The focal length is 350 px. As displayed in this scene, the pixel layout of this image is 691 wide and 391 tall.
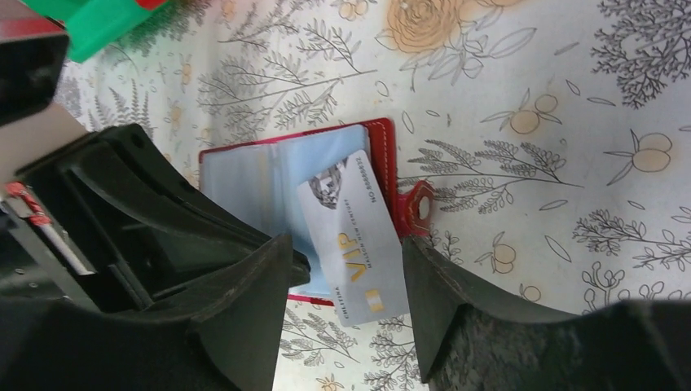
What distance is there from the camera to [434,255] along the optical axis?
0.379 ft

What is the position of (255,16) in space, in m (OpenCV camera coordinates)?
(-0.064, -0.126, 0.241)

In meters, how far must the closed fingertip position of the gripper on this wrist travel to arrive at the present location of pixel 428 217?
0.051

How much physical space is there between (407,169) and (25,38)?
0.168m

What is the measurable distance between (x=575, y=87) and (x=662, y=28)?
1.28 inches

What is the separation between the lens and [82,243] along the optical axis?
0.151m

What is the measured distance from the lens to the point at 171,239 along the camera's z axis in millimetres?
175

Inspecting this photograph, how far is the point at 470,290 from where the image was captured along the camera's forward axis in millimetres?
86

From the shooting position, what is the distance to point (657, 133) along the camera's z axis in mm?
133

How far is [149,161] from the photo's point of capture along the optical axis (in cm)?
17.7

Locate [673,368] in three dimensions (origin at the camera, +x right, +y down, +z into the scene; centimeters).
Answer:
(2.8, 1.5, 3.0)

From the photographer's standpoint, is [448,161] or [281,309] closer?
[281,309]

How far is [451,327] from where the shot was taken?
0.081 meters

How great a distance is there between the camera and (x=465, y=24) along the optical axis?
0.554ft

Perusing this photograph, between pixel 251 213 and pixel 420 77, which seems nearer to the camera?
pixel 420 77

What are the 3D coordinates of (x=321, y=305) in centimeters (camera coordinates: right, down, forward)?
(-1.7, 6.4, 21.5)

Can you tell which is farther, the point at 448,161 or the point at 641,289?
the point at 448,161

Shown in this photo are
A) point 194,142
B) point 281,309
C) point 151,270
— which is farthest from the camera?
point 194,142

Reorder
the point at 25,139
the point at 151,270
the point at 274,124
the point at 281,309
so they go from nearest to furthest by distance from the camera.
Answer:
the point at 281,309 < the point at 25,139 < the point at 151,270 < the point at 274,124

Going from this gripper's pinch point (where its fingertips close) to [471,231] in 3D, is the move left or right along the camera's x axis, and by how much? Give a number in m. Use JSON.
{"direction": "right", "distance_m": 0.059}

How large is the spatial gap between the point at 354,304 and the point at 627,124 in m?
0.148

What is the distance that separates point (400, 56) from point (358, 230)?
95mm

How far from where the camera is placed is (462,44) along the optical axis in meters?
0.170

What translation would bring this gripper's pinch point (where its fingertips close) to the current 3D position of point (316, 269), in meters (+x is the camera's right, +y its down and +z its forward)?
(-0.018, 0.022, 0.057)

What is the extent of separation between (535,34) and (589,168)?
63 millimetres

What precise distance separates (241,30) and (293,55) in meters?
0.055

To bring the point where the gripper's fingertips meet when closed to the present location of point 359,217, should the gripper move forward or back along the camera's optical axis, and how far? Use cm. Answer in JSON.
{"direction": "forward", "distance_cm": 3.7}
